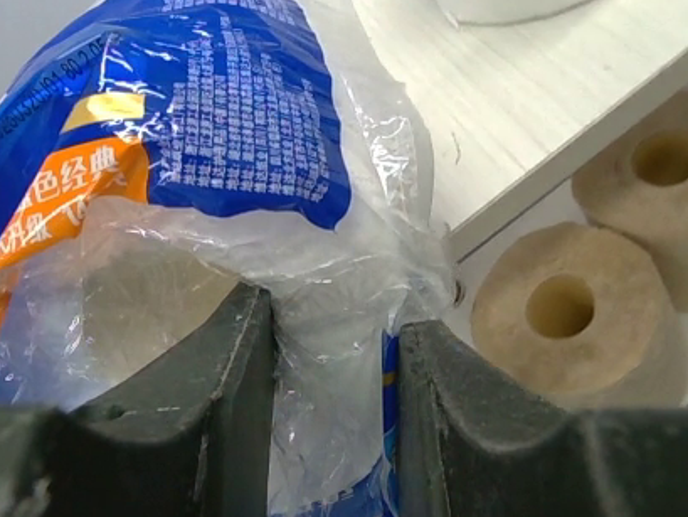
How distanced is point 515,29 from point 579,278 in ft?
0.592

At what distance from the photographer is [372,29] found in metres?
0.310

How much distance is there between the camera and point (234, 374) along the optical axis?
0.298ft

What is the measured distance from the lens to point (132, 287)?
0.119m

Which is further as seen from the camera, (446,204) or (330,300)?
(446,204)

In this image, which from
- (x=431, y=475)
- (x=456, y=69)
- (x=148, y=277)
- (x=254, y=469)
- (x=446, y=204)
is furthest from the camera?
(x=456, y=69)

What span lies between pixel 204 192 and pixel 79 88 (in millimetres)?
34

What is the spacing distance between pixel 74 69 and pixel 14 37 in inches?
10.76

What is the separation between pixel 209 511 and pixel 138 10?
114 mm

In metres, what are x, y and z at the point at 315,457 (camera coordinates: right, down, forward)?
(-0.005, 0.038, 0.129)

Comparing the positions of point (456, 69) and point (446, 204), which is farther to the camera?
point (456, 69)

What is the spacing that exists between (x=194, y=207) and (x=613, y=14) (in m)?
0.191

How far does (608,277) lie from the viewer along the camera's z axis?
0.380 m

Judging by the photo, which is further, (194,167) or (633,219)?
(633,219)

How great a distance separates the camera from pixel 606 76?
8.82 inches

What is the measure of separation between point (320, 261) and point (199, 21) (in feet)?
0.190

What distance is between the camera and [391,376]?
13.0 centimetres

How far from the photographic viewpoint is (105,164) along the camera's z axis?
0.113 m

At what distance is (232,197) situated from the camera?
11.6cm

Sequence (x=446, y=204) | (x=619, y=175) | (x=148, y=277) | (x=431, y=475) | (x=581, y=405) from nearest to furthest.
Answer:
1. (x=431, y=475)
2. (x=148, y=277)
3. (x=446, y=204)
4. (x=581, y=405)
5. (x=619, y=175)

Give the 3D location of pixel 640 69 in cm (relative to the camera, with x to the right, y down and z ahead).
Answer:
(10.0, -6.4, 21.8)

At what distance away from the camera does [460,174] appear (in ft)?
0.787

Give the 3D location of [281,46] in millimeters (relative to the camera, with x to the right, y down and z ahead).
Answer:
(-13, -46, 139)
